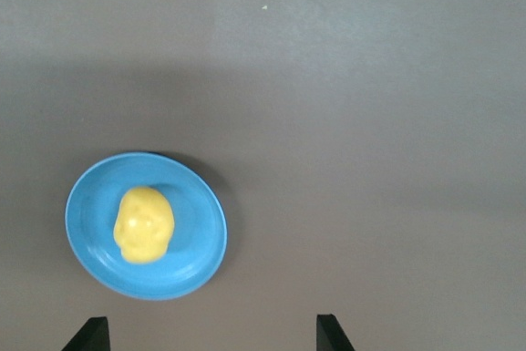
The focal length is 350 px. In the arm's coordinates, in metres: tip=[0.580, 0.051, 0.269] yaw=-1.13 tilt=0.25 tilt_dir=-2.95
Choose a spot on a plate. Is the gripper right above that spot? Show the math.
Plate: pixel (196, 249)
Where the gripper would land: (238, 164)
Error right in the image ≈ -0.054 m
Error up in the image ≈ -0.108 m
Image right, in the arm's axes = (cos(yaw), sin(yaw)) = (cos(-1.13), sin(-1.13)) = (0.427, -0.904)
Image up, in the arm's axes = (-sin(yaw), cos(yaw)) = (0.904, 0.427)
Move = error right * image right + error up * image up = -0.054 * (0.427, -0.904) + (-0.108) * (0.904, 0.427) = (-0.121, 0.003) m
Goal = tip + move = (0.580, 0.051) + (-0.121, 0.003) = (0.459, 0.054) m
Distance to move = sqrt((-0.121)^2 + 0.003^2) = 0.121 m
Lined up (within 0.02 m)? 0.121 >= 0.02, so no
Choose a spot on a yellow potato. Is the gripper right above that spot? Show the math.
Yellow potato: pixel (144, 224)
Where the gripper would land: (238, 164)
Error right in the image ≈ -0.102 m
Error up in the image ≈ -0.055 m
Image right, in the arm's axes = (cos(yaw), sin(yaw)) = (cos(-1.13), sin(-1.13)) = (0.427, -0.904)
Image up, in the arm's axes = (-sin(yaw), cos(yaw)) = (0.904, 0.427)
Move = error right * image right + error up * image up = -0.102 * (0.427, -0.904) + (-0.055) * (0.904, 0.427) = (-0.093, 0.069) m
Goal = tip + move = (0.580, 0.051) + (-0.093, 0.069) = (0.487, 0.120) m
Distance to move = sqrt((-0.093)^2 + 0.069^2) = 0.116 m
Lined up (within 0.02 m)? 0.116 >= 0.02, so no
